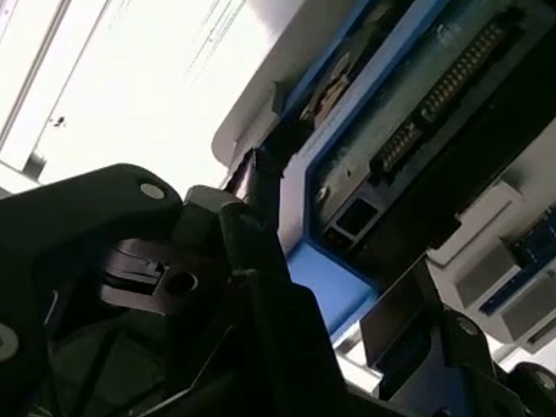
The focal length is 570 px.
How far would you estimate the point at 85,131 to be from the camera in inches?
11.11

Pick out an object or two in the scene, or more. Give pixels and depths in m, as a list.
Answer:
- disk (463, 69): 0.109 m

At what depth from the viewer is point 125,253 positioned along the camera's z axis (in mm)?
102

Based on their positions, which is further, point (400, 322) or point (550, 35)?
point (400, 322)

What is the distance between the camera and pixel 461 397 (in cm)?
9.4

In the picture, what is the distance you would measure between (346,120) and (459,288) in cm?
18.0

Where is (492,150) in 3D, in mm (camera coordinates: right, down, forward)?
(42, -11, 112)

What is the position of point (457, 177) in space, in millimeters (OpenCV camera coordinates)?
(36, -6, 116)

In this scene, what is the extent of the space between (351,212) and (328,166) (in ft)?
0.076

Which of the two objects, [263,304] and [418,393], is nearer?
[263,304]

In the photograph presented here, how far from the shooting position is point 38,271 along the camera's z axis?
81 mm

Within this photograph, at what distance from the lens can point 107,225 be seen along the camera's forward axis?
3.73 inches

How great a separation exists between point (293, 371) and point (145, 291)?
39mm

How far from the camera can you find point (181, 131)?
28.0 centimetres

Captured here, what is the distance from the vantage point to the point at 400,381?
0.399ft

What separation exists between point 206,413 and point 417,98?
7.5 centimetres

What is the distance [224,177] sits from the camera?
0.951ft

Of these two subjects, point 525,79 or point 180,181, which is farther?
point 180,181
